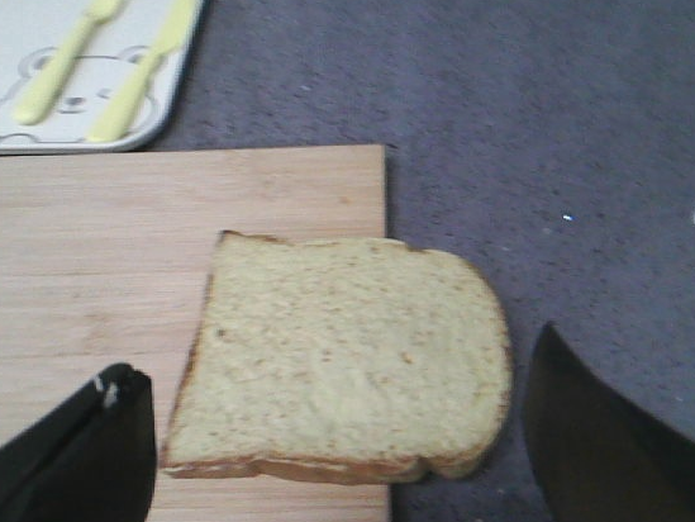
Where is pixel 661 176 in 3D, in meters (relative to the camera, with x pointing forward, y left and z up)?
(0.366, -0.179, 0.049)

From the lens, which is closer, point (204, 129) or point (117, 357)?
point (117, 357)

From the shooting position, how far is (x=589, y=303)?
1.062 feet

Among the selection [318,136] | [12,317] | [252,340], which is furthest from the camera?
[318,136]

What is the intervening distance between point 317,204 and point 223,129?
99 mm

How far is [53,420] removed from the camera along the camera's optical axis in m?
0.091

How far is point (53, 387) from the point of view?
0.292 meters

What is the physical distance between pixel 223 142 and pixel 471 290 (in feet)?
0.632

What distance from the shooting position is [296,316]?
0.290 m

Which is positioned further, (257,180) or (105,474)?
(257,180)

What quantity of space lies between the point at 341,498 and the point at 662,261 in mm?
206

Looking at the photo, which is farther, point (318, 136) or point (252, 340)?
point (318, 136)

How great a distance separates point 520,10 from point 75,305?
36.3cm

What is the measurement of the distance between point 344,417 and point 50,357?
149mm

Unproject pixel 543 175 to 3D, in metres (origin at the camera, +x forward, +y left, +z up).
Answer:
(0.369, -0.115, 0.050)

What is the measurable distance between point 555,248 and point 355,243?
113mm

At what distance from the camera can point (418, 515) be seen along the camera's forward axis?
0.898 feet

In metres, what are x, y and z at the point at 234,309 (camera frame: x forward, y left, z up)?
(0.294, 0.053, -0.023)

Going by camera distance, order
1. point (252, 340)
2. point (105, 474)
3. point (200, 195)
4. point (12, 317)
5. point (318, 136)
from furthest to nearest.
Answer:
1. point (318, 136)
2. point (200, 195)
3. point (12, 317)
4. point (252, 340)
5. point (105, 474)

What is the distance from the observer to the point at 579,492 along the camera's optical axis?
0.097 meters

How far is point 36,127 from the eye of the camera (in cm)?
40.2

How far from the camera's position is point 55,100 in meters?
0.415

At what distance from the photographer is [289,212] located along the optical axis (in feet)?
1.123
